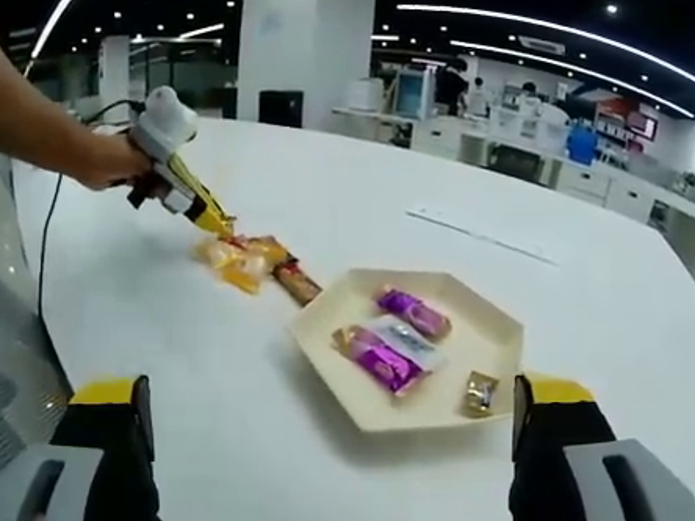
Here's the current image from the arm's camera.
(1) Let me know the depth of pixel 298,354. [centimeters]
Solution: Roughly 28.3 centimeters.
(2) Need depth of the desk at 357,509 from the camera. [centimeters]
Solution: Roughly 16.5 centimeters.
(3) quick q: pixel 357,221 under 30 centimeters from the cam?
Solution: No.
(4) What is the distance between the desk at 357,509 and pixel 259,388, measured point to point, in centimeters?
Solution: Roughly 12.4 centimeters.
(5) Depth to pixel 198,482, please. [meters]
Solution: Roughly 0.163 meters.
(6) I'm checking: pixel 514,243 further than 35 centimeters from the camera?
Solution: Yes.
